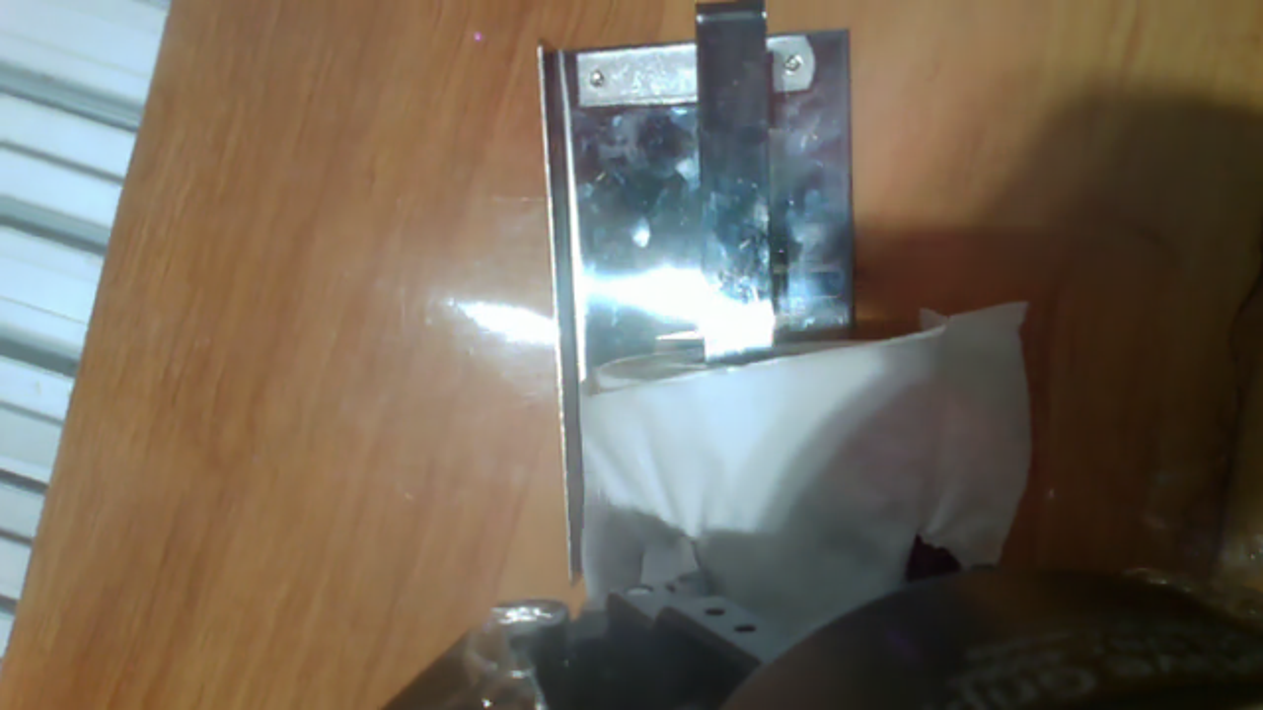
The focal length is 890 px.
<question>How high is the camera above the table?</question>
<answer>~30.2 cm</answer>
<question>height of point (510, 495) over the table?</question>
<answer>~0.0 cm</answer>
